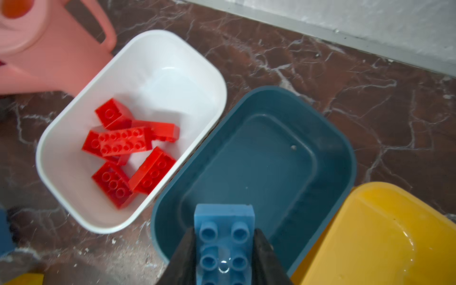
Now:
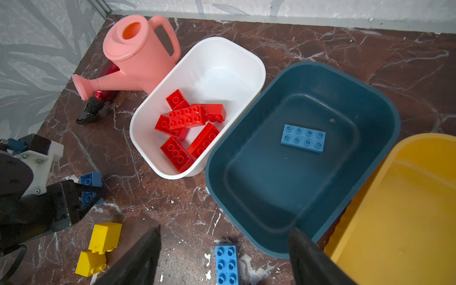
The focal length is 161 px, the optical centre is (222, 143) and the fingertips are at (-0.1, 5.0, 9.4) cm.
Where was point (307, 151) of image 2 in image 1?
[267, 180]
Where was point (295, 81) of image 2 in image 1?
[259, 103]
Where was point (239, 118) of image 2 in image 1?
[194, 151]
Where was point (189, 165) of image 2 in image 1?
[133, 204]
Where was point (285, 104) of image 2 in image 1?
[248, 125]
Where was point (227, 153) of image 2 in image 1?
[181, 186]
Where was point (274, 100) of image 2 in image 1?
[236, 122]
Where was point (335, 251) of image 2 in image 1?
out of view
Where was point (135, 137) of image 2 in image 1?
[44, 169]
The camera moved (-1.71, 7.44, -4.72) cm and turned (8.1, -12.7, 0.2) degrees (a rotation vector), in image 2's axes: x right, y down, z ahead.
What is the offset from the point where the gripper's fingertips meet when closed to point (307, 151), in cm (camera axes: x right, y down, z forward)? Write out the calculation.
Match in image 1: (267, 180)
Lens distortion: small
With the camera's turn undone = (267, 180) rotated by (-8.1, 12.7, -0.2) degrees = (312, 210)
Parallax in y = 210 - 151 = 59 px
Pixels from centre = 210 - 143 = 67 px
Depth = (focal length * move down - pixels from centre * move ahead) / parallax = (161 * 7.44 - 67 * (-4.72)) / 59 = (1197.84 - (-316.24)) / 59 = 1514.08 / 59 = 25.7 cm
Right of the camera = (x - centre x) * depth / focal length = (307 - 222) * 25.7 / 161 = 13.6 cm
Down from the camera = (y - centre y) * depth / focal length = (151 - 143) * 25.7 / 161 = 1.3 cm
From the fingertips = (right, down, depth) - fingertips = (13.6, 1.3, 25.7) - (-0.1, 5.0, 9.4) = (13.7, -3.7, 16.3) cm
Between the fingers? no
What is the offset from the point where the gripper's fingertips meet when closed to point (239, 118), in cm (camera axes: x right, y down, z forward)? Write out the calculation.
Match in image 1: (194, 151)
Lens distortion: small
With the camera's turn undone = (194, 151) rotated by (-8.1, 12.7, -0.2) degrees = (230, 174)
Parallax in y = 174 - 118 = 56 px
Pixels from centre = 174 - 143 = 31 px
Depth = (focal length * move down - pixels from centre * move ahead) / parallax = (161 * 7.44 - 31 * (-4.72)) / 56 = (1197.84 - (-146.32)) / 56 = 1344.16 / 56 = 24.0 cm
Right of the camera: about 2.5 cm
Down from the camera: about -3.5 cm
From the fingertips = (right, down, depth) - fingertips = (2.5, -3.5, 24.0) - (-0.1, 5.0, 9.4) = (2.6, -8.5, 14.6) cm
Between the fingers? no
